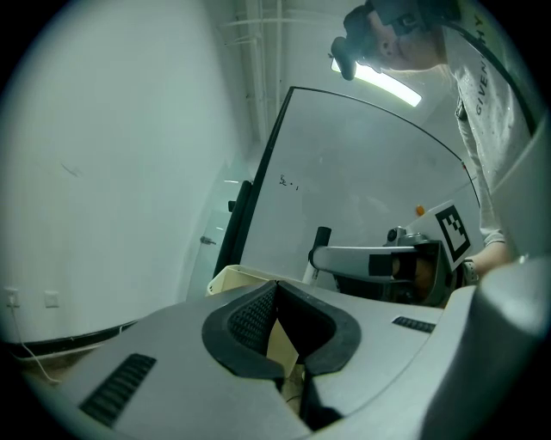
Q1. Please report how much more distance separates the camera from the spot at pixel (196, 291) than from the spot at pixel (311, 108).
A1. about 121.5cm

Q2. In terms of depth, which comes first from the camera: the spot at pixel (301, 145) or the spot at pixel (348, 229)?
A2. the spot at pixel (348, 229)

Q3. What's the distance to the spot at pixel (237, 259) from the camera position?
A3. about 22.8cm

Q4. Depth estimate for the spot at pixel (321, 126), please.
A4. about 34.3cm

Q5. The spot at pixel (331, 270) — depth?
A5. about 11.7cm

